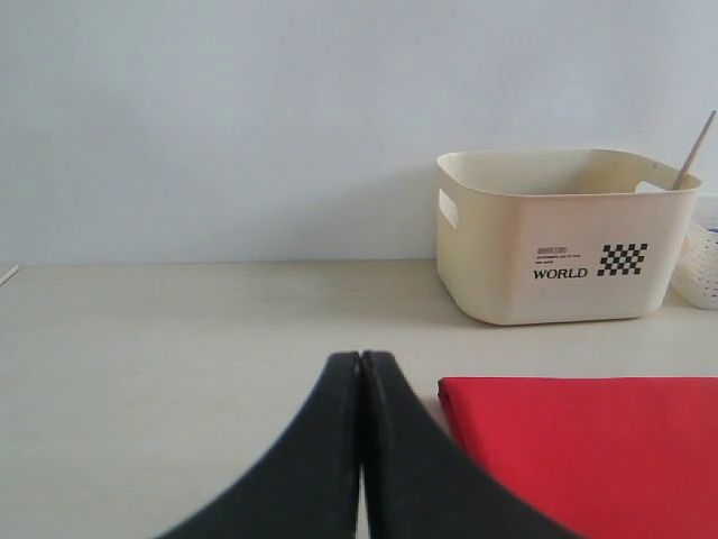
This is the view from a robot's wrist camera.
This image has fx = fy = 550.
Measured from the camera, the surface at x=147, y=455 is 16.0 inches away.
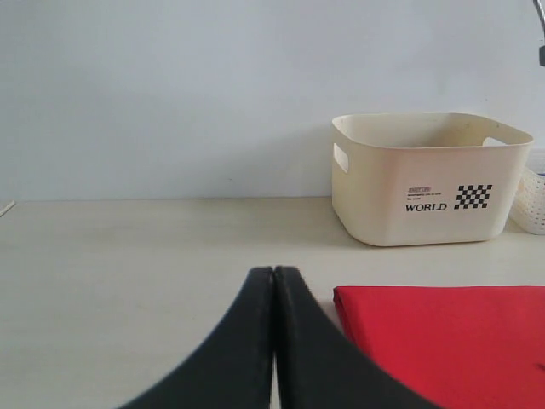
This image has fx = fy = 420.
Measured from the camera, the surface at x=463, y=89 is 26.1 inches away.
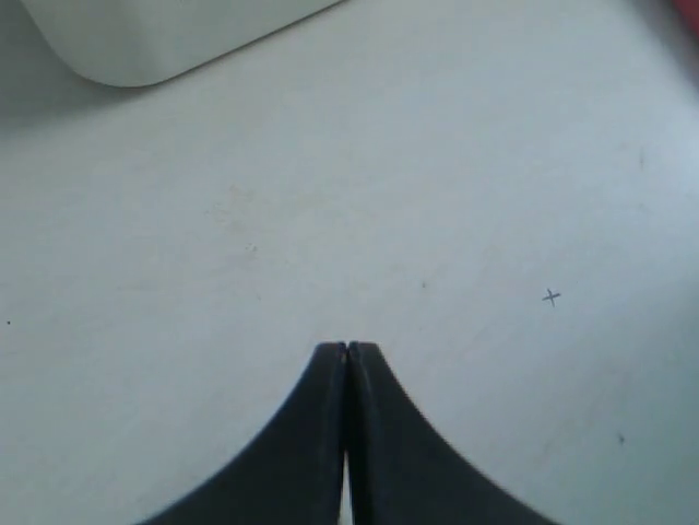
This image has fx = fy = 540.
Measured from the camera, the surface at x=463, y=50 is 13.5 inches away.
